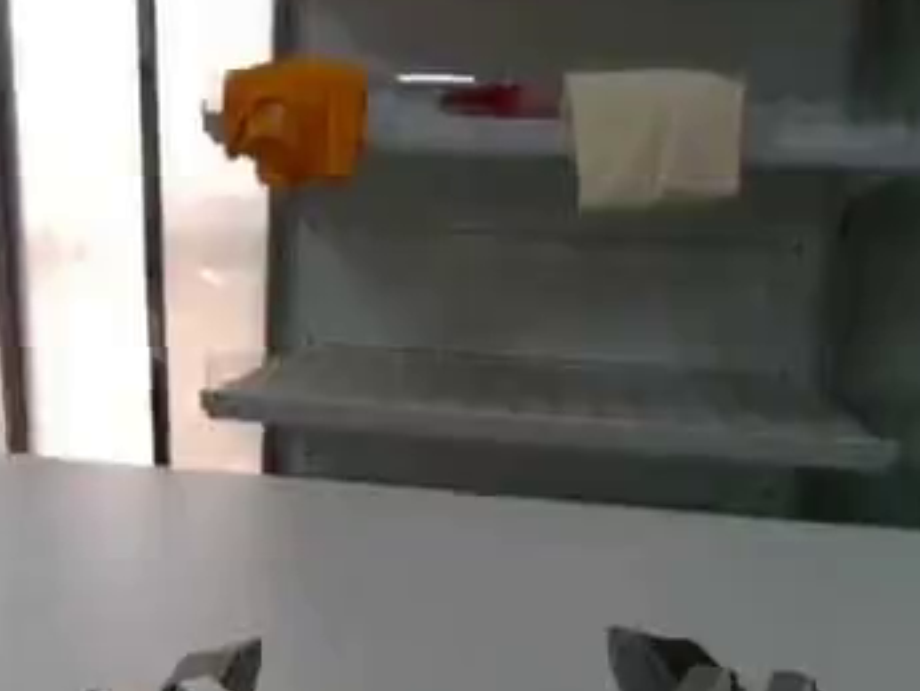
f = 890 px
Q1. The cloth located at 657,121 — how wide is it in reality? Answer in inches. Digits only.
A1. 7.6

